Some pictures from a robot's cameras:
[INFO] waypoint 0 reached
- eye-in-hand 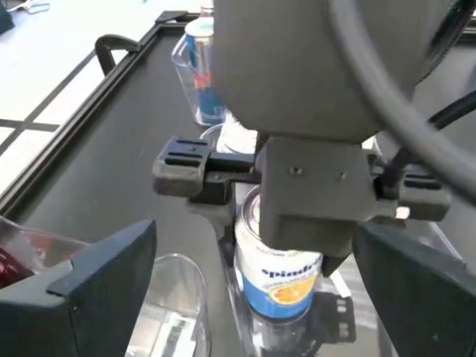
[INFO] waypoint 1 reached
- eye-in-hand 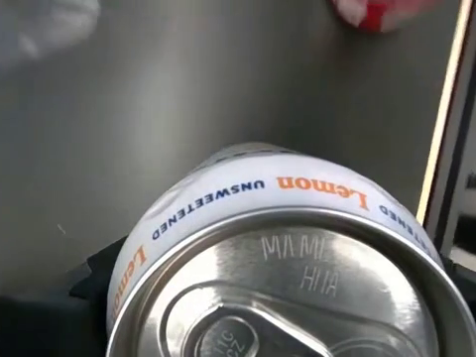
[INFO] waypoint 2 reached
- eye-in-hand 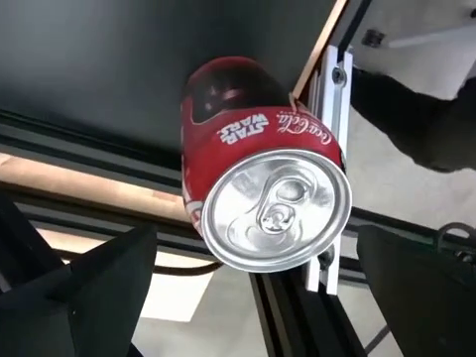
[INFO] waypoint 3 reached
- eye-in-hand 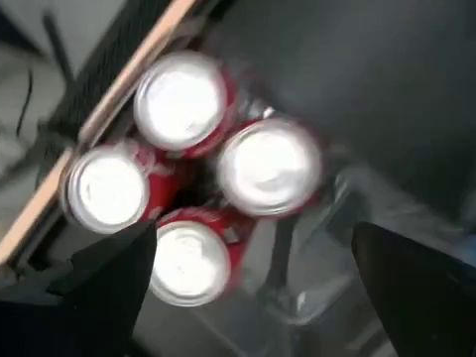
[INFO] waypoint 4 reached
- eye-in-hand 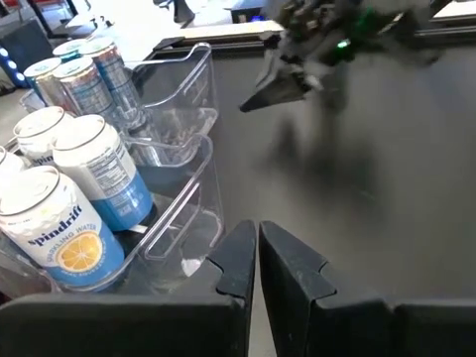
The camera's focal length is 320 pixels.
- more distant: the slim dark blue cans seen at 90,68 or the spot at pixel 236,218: The slim dark blue cans seen at 90,68.
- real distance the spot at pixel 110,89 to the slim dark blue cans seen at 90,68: 77 millimeters.
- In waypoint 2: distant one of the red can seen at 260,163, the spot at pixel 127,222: The spot at pixel 127,222.
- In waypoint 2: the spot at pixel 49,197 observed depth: 220 millimeters.
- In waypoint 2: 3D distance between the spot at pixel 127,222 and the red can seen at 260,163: 167 millimeters.
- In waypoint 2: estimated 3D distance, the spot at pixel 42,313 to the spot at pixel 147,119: 168 millimeters.
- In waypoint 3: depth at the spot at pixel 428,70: 283 millimeters.
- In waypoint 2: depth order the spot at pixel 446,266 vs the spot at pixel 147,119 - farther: The spot at pixel 147,119.
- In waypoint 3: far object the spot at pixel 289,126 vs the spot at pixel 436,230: The spot at pixel 436,230.
